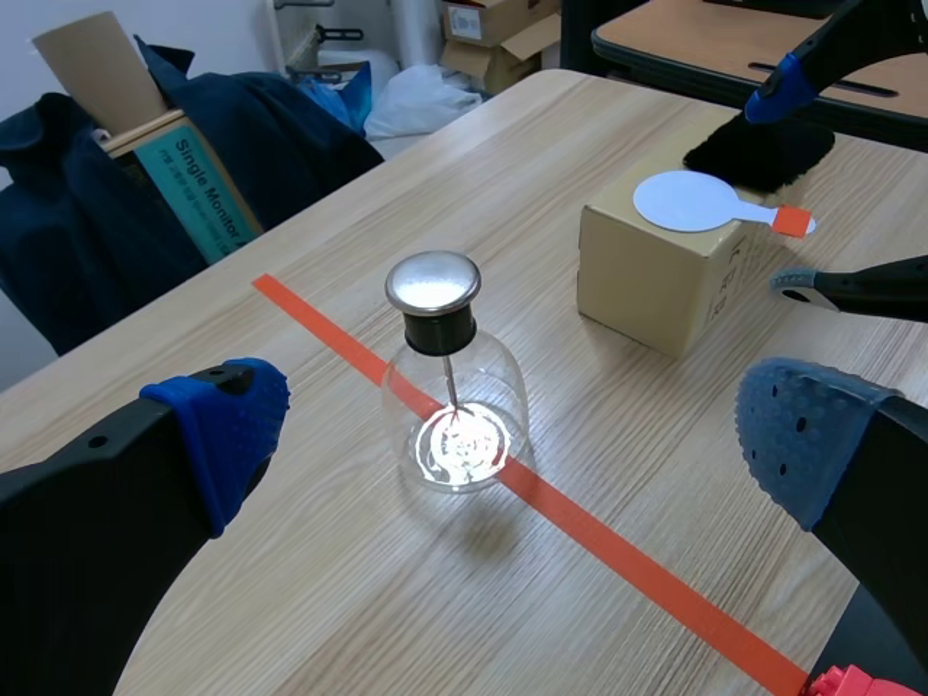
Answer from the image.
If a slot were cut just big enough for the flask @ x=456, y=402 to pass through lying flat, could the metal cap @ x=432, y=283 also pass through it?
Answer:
Yes.
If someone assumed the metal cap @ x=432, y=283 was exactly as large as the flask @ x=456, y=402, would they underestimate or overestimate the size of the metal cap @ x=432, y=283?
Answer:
Overestimate.
